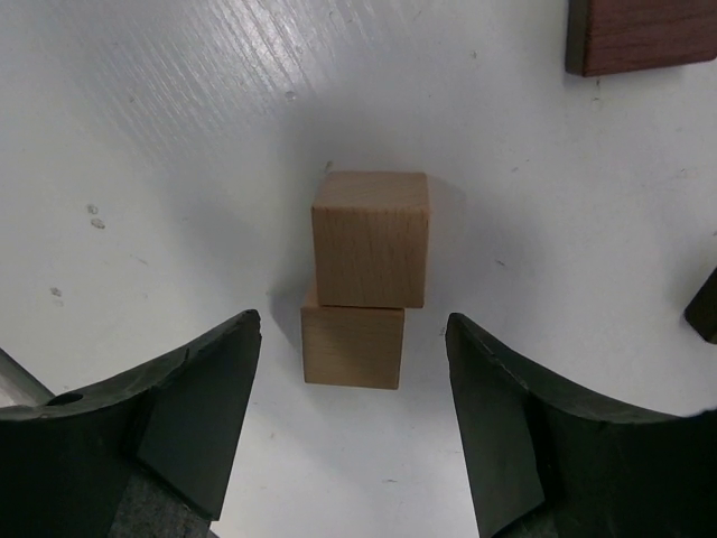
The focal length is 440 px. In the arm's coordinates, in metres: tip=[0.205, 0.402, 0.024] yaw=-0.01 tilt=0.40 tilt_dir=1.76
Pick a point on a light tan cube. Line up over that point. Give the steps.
Light tan cube: pixel (370, 215)
Where the gripper would land: (351, 321)
Error right in the image ~ 0.008 m
Error up in the image ~ 0.046 m
Image right, in the arm's axes = (cos(yaw), sin(yaw)) = (cos(-0.01), sin(-0.01)) = (1.000, -0.010)
Image up, in the arm's axes = (-sin(yaw), cos(yaw)) = (0.010, 1.000)
Move = error right * image right + error up * image up = 0.008 * (1.000, -0.010) + 0.046 * (0.010, 1.000) = (0.008, 0.046) m
Goal = tip + move = (0.205, 0.402) + (0.008, 0.046) = (0.213, 0.448) m
Distance to move = sqrt(0.008**2 + 0.046**2) = 0.047 m
Lined up to begin with (within 0.02 m)? 0.047 >= 0.02, so no
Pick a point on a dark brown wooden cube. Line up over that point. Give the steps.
Dark brown wooden cube: pixel (616, 36)
Where the gripper would land: (351, 321)
Error right in the image ~ 0.063 m
Error up in the image ~ 0.086 m
Image right, in the arm's axes = (cos(yaw), sin(yaw)) = (cos(-0.01), sin(-0.01)) = (1.000, -0.010)
Image up, in the arm's axes = (-sin(yaw), cos(yaw)) = (0.010, 1.000)
Move = error right * image right + error up * image up = 0.063 * (1.000, -0.010) + 0.086 * (0.010, 1.000) = (0.064, 0.085) m
Goal = tip + move = (0.205, 0.402) + (0.064, 0.085) = (0.269, 0.487) m
Distance to move = sqrt(0.064**2 + 0.085**2) = 0.106 m
Lined up to begin with (within 0.02 m)? 0.106 >= 0.02, so no
